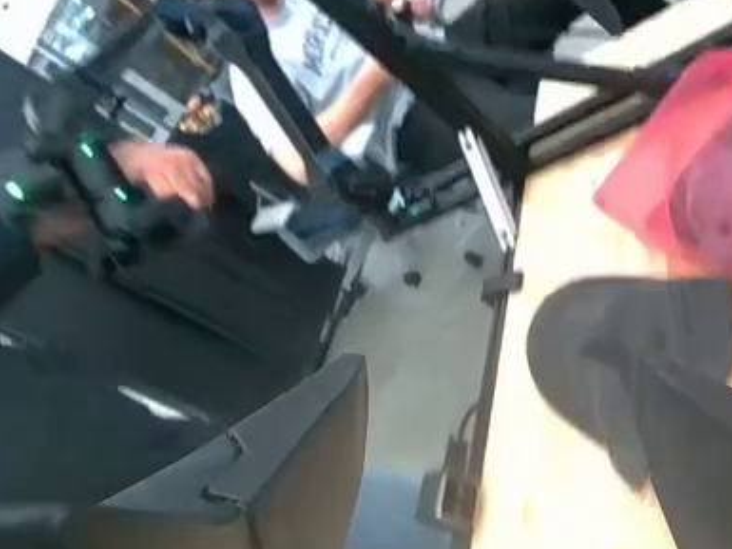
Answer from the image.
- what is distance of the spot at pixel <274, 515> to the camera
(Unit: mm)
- 63 mm
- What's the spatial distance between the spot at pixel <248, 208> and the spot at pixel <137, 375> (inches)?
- 30.2 in
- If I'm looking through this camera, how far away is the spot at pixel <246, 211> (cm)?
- 260.5 cm
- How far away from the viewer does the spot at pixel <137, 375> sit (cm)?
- 229.9 cm
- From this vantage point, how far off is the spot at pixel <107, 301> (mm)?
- 2282 mm
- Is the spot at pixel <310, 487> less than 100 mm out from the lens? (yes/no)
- yes
